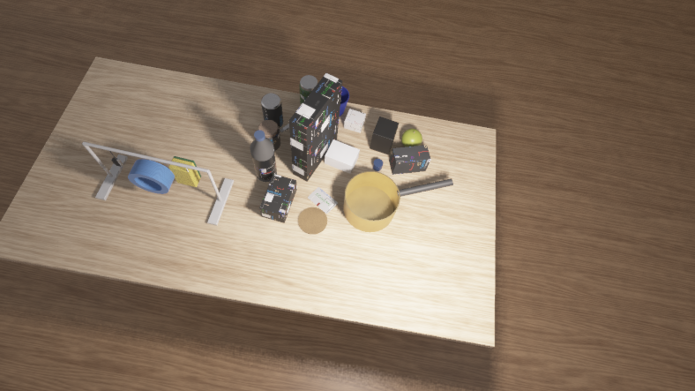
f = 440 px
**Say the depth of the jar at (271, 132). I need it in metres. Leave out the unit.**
1.39

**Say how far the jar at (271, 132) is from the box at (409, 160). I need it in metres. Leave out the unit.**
0.45

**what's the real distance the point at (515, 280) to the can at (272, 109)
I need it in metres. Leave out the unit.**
1.41

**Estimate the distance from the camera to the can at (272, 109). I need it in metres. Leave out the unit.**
1.41

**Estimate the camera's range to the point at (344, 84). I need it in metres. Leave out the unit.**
2.52

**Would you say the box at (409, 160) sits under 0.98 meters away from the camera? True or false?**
false

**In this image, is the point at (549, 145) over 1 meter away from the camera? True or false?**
true

